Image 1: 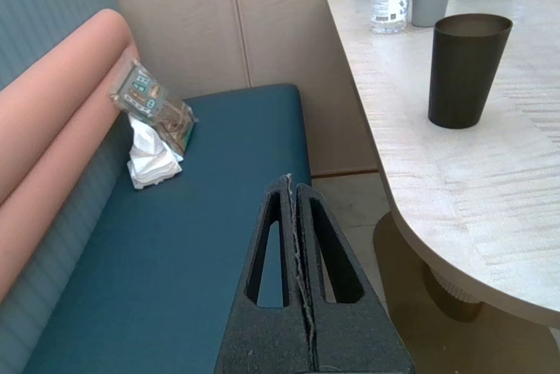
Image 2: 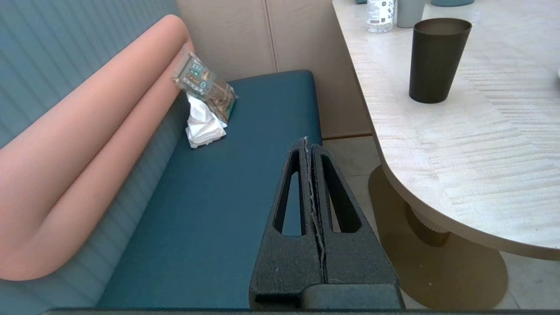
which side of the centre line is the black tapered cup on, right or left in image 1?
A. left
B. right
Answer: B.
